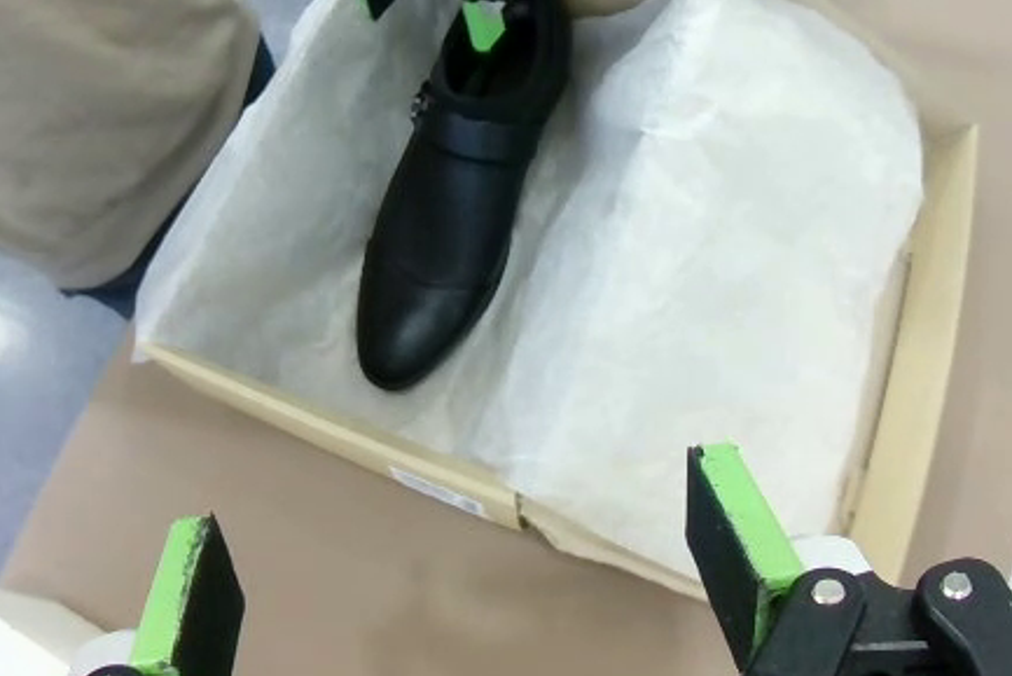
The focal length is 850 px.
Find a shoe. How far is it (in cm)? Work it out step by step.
Location: (438, 249)
Endpoints: (401, 162), (518, 202)
Apparent size = √((518 − 401)² + (202 − 162)²) = 124 px
Actual size ≈ 7.4 cm
Depth = focal length × actual size / apparent size = 850 × 7.4 / 124 = 50.7 cm
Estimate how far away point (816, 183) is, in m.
0.440
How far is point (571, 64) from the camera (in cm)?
55.4
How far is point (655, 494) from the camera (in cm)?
37.4
